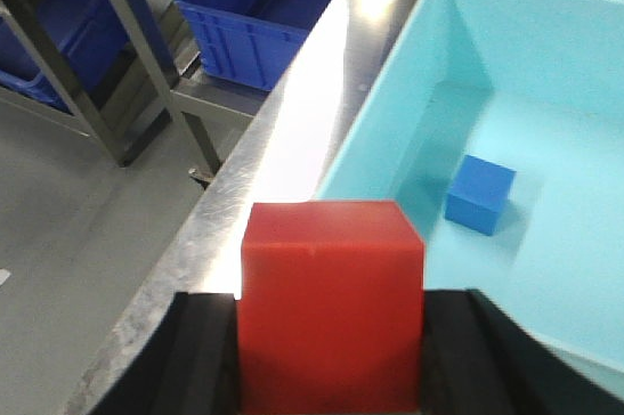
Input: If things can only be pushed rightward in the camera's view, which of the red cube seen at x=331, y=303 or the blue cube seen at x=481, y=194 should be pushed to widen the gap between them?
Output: the blue cube
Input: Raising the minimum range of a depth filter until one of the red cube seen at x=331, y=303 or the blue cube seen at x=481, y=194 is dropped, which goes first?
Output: the red cube
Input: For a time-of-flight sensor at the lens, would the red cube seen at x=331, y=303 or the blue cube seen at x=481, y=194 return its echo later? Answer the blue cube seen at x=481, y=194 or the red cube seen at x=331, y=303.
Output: the blue cube
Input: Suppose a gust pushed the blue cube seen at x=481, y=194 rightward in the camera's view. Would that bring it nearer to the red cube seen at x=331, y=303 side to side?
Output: no
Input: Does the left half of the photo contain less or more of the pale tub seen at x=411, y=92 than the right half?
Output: less
